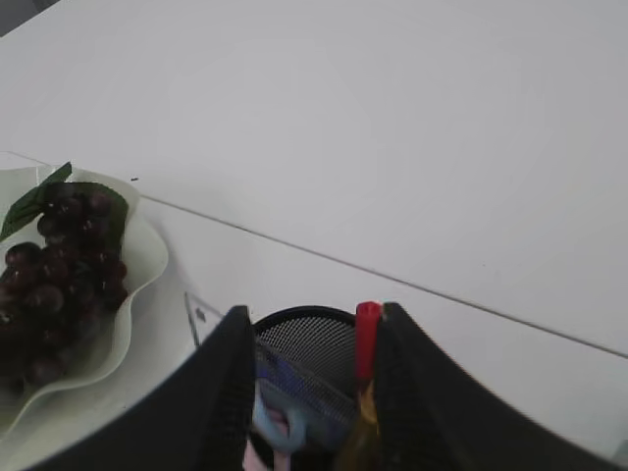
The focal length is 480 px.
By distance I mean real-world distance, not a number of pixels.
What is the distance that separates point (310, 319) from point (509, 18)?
51.9 centimetres

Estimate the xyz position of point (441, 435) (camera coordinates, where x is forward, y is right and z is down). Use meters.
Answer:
(0.067, 0.017, 0.030)

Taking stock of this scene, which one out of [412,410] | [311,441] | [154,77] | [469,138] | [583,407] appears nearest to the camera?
[412,410]

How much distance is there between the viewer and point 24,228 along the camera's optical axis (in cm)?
33.5

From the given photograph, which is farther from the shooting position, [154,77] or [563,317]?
[154,77]

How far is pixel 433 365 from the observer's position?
87 millimetres

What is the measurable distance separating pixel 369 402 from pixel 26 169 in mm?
323

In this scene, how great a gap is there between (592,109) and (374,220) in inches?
9.79

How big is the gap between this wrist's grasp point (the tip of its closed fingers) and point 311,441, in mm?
101

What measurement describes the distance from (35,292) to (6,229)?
8.0cm

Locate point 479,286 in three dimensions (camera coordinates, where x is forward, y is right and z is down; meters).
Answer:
(0.342, 0.115, 0.049)

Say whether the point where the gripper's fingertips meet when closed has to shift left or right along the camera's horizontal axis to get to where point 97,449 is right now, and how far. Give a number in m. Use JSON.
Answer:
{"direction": "left", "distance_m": 0.027}

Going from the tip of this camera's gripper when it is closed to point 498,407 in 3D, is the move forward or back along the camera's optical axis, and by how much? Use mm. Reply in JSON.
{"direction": "back", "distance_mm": 46}

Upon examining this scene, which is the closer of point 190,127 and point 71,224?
point 71,224

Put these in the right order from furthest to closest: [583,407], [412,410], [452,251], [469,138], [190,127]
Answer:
[190,127] → [469,138] → [452,251] → [583,407] → [412,410]

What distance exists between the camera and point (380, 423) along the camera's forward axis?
0.364ft

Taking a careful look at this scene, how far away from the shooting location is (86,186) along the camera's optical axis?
0.350 meters

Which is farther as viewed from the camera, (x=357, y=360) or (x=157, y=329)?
(x=157, y=329)

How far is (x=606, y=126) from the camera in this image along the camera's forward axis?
1.454 ft

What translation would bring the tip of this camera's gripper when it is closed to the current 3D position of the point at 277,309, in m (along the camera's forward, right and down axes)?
(0.223, -0.027, 0.041)

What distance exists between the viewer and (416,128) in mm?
466

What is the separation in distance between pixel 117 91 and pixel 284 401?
0.469 meters

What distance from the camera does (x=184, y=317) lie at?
1.133 feet

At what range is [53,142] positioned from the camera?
499mm

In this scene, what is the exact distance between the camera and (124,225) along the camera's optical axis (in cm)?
35.1

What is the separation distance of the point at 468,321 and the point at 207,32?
1.635ft

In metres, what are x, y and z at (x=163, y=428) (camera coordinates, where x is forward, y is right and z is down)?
(0.068, -0.022, 0.030)
